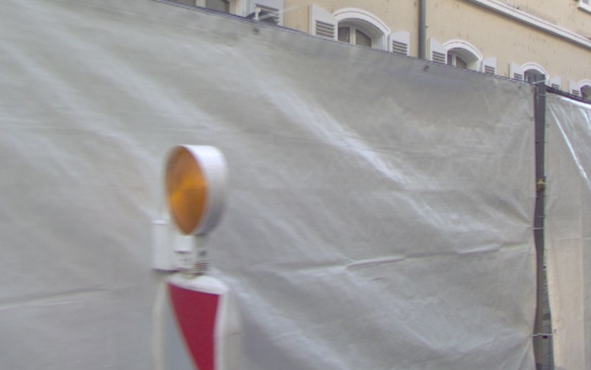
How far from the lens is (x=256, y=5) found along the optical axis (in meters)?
1.78

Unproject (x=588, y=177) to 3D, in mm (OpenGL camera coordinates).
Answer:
(1486, 37, -3314)

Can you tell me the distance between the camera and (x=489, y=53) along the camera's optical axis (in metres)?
12.3

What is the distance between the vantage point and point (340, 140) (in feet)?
7.07

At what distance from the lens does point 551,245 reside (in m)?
3.15

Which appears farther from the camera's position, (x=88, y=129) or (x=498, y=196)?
(x=498, y=196)

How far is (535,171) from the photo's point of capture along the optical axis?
9.87ft

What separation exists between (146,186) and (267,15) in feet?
1.87

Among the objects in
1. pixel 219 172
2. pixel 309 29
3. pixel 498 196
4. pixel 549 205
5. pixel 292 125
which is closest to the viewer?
pixel 219 172

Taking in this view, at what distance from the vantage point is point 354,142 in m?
2.21

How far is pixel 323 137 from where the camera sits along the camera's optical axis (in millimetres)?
2053

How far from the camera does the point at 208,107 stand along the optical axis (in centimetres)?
182

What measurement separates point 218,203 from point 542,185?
6.33 ft

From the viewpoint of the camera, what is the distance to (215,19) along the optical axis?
1.52 metres

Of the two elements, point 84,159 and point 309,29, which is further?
point 309,29

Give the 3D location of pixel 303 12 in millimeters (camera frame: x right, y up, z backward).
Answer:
(23, 506, -1961)

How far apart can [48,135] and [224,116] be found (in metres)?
0.41

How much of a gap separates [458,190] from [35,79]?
5.56ft

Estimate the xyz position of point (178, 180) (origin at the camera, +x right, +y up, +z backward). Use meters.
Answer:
(-0.26, 0.01, -1.42)

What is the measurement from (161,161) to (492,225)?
1761mm

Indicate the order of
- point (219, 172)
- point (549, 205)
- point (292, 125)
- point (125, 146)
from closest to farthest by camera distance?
1. point (125, 146)
2. point (219, 172)
3. point (292, 125)
4. point (549, 205)

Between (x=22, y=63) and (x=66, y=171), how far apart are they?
221 mm

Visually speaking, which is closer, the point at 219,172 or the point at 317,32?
the point at 219,172
